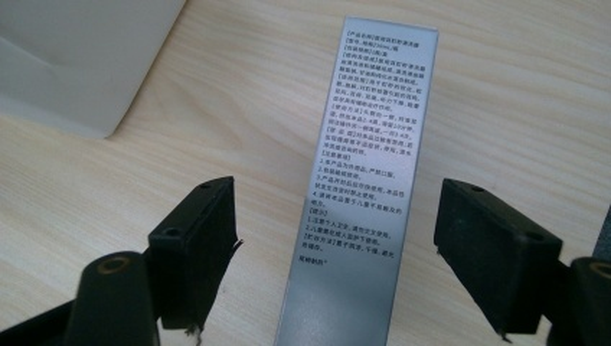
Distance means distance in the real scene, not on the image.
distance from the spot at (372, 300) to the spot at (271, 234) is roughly 102 mm
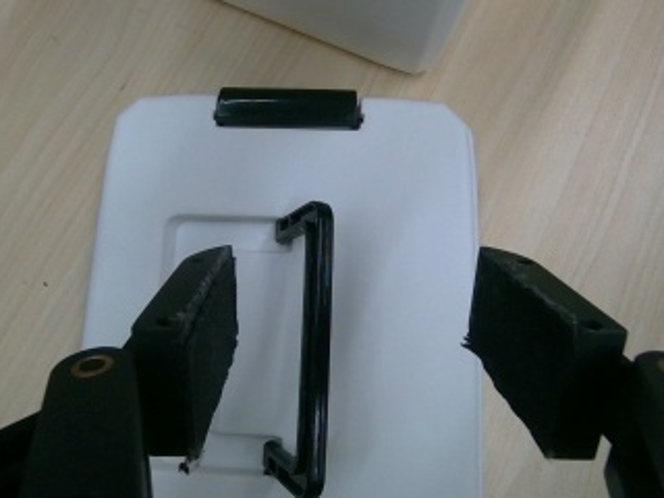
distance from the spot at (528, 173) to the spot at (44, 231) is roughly 255 mm
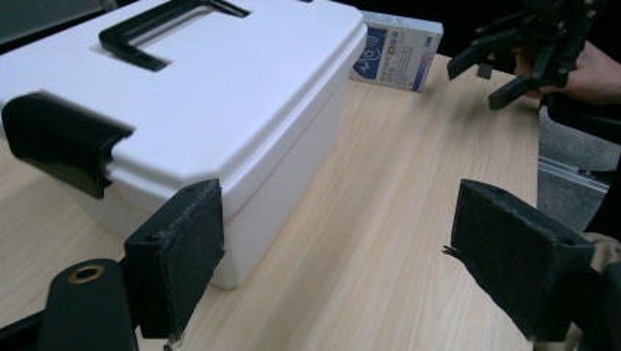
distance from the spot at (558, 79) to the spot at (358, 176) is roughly 225 mm
